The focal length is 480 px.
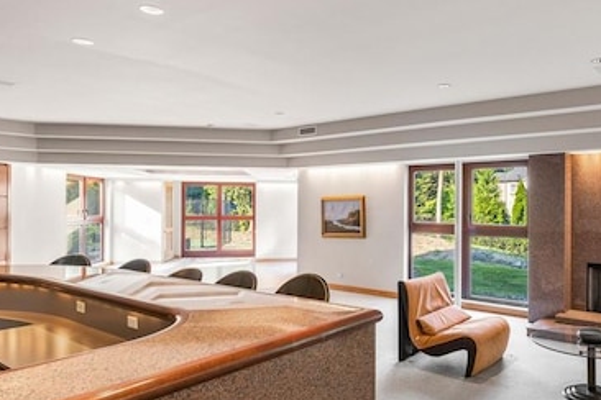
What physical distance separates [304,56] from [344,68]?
1.69 feet

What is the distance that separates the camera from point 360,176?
27.9 ft

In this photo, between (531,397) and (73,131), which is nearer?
(531,397)

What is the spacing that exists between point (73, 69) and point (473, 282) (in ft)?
19.2

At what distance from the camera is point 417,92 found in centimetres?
577

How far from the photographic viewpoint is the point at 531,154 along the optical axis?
588 cm

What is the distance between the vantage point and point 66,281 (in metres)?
3.45

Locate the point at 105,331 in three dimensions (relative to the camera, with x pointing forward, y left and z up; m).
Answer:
(3.01, 1.10, -0.77)

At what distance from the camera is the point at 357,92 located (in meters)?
5.87

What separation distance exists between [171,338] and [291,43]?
9.52 feet

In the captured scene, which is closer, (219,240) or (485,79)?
(485,79)

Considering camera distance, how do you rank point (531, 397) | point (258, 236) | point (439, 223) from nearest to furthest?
point (531, 397) → point (439, 223) → point (258, 236)

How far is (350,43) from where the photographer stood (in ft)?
13.3

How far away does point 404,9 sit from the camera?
3.28 meters

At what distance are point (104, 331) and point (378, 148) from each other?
5503mm

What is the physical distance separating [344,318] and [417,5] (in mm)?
2240

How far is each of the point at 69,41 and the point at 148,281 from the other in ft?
7.55

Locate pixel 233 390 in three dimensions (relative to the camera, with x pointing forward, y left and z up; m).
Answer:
(1.71, 0.22, -0.66)

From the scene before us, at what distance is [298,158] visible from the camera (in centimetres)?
898

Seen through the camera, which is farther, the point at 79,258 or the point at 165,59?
the point at 79,258

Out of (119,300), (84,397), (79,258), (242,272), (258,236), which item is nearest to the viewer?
(84,397)

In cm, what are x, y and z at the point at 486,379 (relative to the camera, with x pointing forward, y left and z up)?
(415, -172, -166)

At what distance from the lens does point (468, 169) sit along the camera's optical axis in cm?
706
